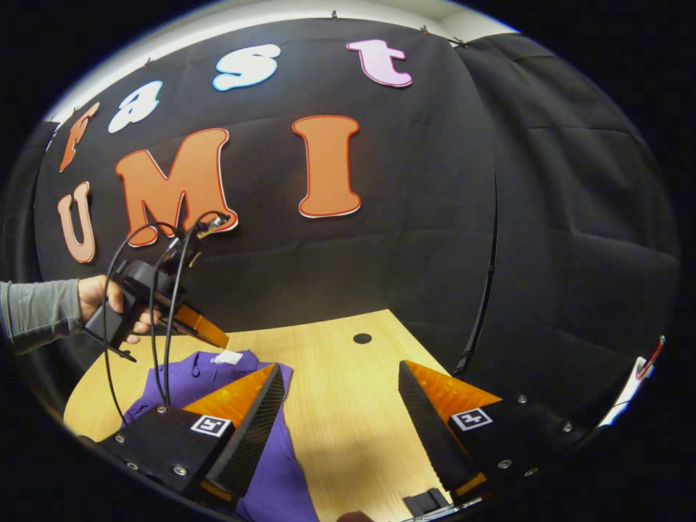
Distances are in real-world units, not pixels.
Input: Please determine how far apart point 204,422 and point 215,301 are. Use a full sentence.
Output: The straight-line distance between point 204,422 and point 215,301 is 631 mm.
Input: Of the two, point 204,422 and point 407,243, which one is farther back? Use a full sentence.
Output: In this photo, of point 204,422 and point 407,243, the more distant one is point 407,243.
Input: Point 312,102 or point 215,301: which one is farther away from the camera? Use a full sentence.
Output: Looking at point 312,102 and point 215,301, the one further back is point 215,301.
Input: how far apart point 313,204 and point 488,327
Use a full sentence.
Output: A straight line from point 313,204 to point 488,327 would be 821 mm long.
